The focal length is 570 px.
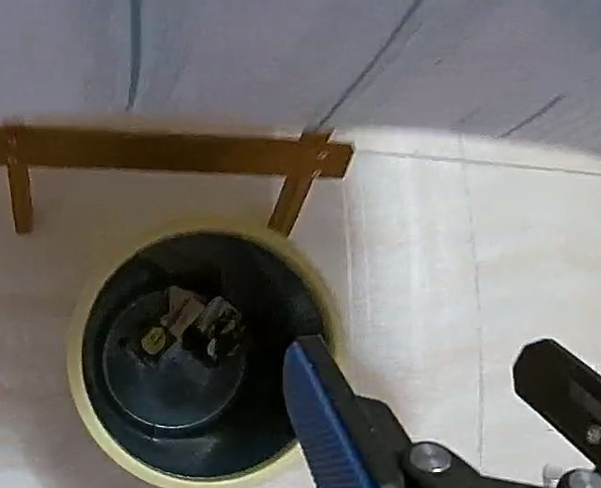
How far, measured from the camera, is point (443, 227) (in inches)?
35.12

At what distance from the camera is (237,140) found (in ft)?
2.036

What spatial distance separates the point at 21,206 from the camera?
0.620m

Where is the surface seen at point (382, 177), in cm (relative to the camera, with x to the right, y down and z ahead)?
(12.9, -10.0, 86.9)

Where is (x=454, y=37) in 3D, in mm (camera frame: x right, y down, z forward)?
(50, -61, 164)

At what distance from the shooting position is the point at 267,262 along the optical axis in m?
0.537

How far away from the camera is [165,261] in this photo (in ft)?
1.900

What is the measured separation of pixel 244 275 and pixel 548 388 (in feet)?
1.475

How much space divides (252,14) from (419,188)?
2.540 ft

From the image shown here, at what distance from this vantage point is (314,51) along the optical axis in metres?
0.163

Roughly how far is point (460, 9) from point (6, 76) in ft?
0.450

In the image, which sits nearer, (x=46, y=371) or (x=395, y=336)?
(x=46, y=371)

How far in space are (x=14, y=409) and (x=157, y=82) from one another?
61.6cm

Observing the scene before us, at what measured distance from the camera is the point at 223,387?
0.715 m

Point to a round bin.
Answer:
[104,424]

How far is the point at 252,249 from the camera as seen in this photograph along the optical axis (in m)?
0.525

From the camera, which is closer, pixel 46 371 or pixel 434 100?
pixel 434 100
